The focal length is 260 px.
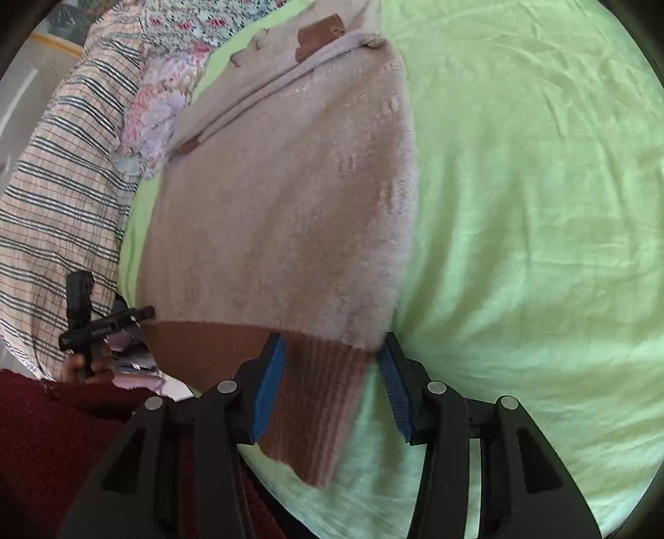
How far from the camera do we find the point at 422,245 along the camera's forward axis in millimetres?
119

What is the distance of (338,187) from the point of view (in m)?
0.153

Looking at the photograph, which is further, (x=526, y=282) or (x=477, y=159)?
(x=477, y=159)

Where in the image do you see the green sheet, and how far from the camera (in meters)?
(518,207), 0.099 meters

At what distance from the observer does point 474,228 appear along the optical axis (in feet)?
0.363

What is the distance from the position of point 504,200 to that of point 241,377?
0.470 ft

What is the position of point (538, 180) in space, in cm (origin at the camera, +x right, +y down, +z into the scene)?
(10.8, -4.9, 9.3)

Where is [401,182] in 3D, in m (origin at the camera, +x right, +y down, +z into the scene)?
(0.038, -0.049, 0.127)

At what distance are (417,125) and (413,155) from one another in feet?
0.094

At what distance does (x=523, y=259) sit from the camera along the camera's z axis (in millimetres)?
94

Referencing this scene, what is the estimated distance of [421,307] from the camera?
0.113 m

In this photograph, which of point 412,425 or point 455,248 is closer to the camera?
point 412,425

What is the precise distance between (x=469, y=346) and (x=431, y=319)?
0.073ft

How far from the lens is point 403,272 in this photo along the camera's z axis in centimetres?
11.9

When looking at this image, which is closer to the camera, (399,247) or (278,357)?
(278,357)

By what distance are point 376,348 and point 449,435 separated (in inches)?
2.52

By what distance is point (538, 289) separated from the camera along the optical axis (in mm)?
90

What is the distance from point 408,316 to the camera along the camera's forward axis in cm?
11.5
